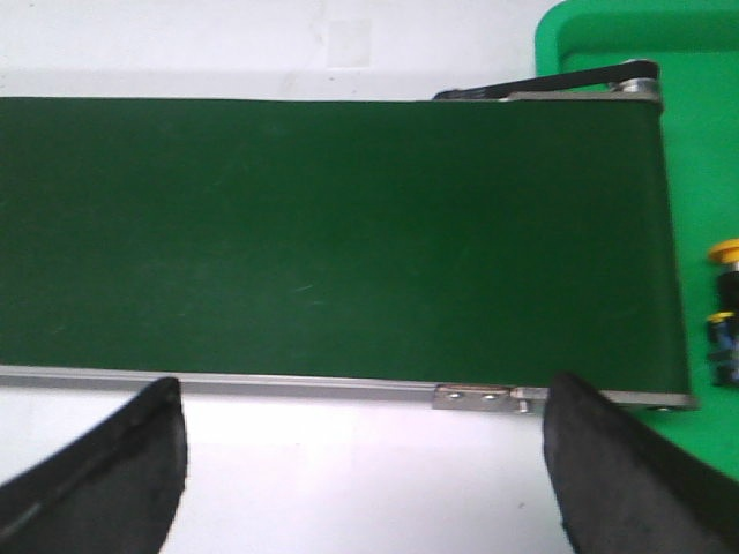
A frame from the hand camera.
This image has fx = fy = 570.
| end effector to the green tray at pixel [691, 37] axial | 31.1 centimetres |
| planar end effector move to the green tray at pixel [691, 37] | 21.0 centimetres right, 7.8 centimetres up |
